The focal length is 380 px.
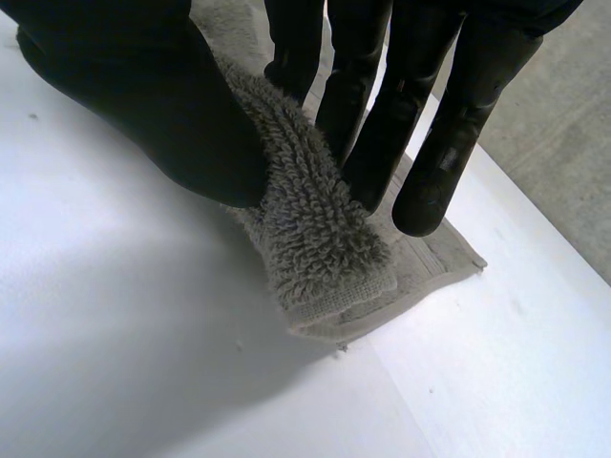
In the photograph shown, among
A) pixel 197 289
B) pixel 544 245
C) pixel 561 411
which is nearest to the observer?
pixel 197 289

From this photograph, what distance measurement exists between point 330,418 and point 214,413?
53mm

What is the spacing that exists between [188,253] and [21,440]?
0.090m

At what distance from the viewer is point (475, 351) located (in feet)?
0.826

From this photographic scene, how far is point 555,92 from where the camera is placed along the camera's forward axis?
0.595 metres

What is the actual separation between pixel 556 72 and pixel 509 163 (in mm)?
155

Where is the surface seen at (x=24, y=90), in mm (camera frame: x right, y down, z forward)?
(-143, -70, 192)

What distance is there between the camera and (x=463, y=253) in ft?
1.083

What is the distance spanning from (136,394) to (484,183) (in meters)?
0.520

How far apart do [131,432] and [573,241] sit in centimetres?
67.0

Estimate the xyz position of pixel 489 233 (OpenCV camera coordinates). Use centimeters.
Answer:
(20.2, 0.8, 40.4)

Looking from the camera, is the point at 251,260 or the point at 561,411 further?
the point at 561,411

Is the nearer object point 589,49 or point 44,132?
point 44,132

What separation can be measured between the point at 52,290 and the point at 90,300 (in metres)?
0.013

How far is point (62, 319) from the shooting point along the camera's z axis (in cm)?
13.3

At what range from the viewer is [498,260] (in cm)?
37.0

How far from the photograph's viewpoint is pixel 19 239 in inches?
5.61

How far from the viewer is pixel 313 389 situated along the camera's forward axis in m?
0.168

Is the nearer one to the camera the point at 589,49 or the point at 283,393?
the point at 283,393

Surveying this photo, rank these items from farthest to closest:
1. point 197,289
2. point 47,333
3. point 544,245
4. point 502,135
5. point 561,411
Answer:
point 502,135 → point 544,245 → point 561,411 → point 197,289 → point 47,333

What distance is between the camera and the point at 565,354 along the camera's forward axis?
0.322 metres

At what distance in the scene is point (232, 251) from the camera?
19.4 cm

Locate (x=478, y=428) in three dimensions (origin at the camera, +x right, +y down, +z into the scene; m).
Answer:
(0.098, 0.113, 0.207)
